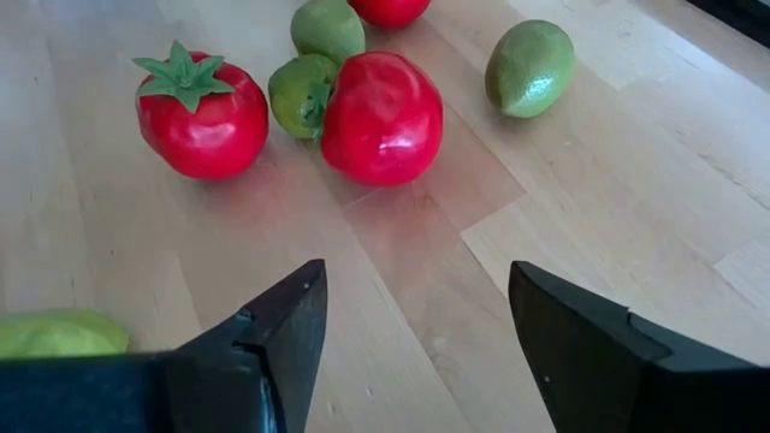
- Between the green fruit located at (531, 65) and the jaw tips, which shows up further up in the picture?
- the green fruit located at (531, 65)
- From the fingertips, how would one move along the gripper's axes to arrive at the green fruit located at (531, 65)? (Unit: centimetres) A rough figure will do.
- 7 centimetres to the right, then 6 centimetres up, then 14 centimetres forward
